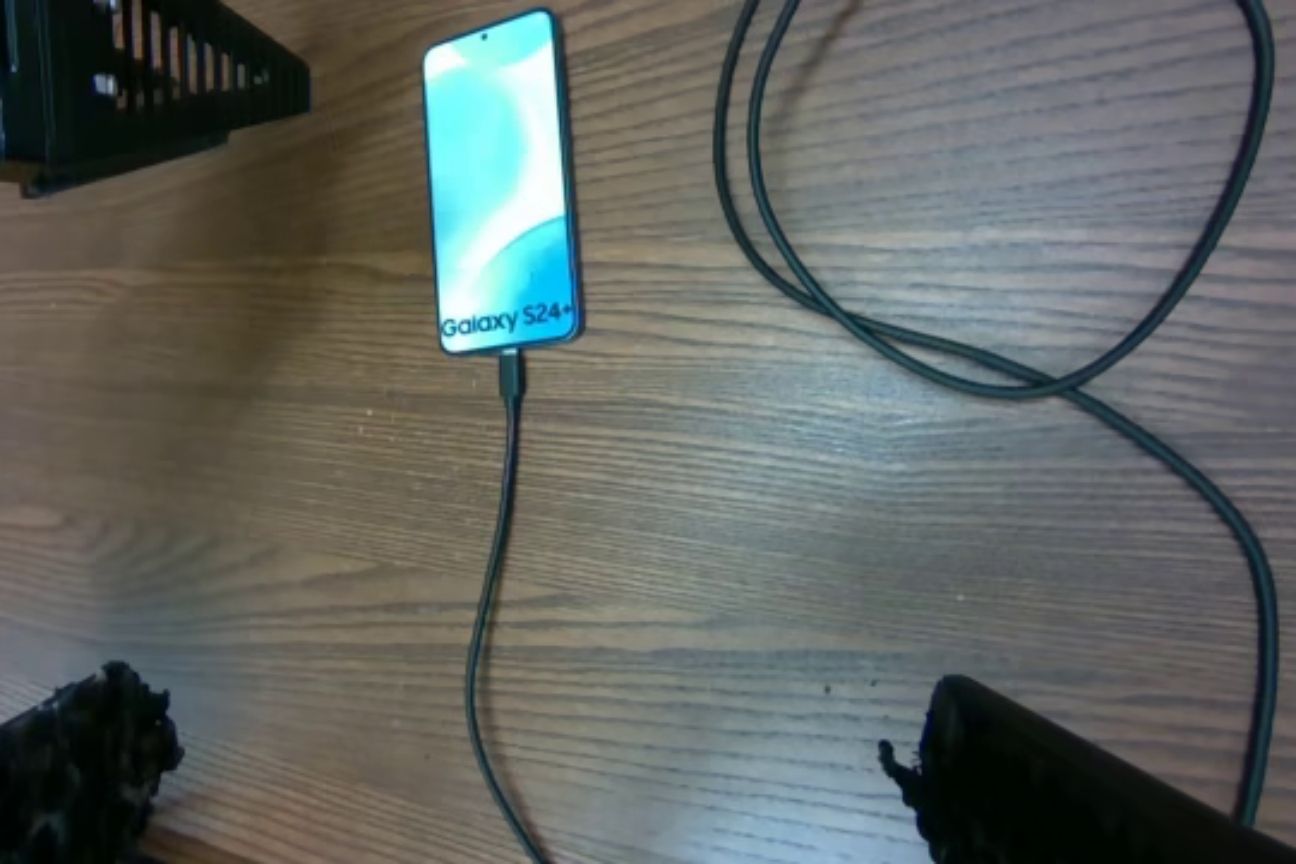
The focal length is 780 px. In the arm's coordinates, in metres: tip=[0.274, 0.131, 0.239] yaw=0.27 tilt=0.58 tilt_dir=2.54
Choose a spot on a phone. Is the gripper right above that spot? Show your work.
Phone: pixel (495, 92)
Going straight down, the gripper lands at: (788, 515)
Offset right in the image ≈ -0.135 m
Offset up in the image ≈ 0.198 m
Image right, in the arm's axes = (cos(yaw), sin(yaw)) = (cos(0.27), sin(0.27)) = (0.964, 0.267)
Image up, in the arm's axes = (-sin(yaw), cos(yaw)) = (-0.267, 0.964)
Move = offset right * image right + offset up * image up = -0.135 * (0.964, 0.267) + 0.198 * (-0.267, 0.964) = (-0.183, 0.155) m
Target = tip + move = (0.274, 0.131) + (-0.183, 0.155) = (0.091, 0.286) m
Distance to move = sqrt((-0.183)^2 + 0.155^2) = 0.240 m
Lined up (within 0.02 m)? 0.240 >= 0.02, so no
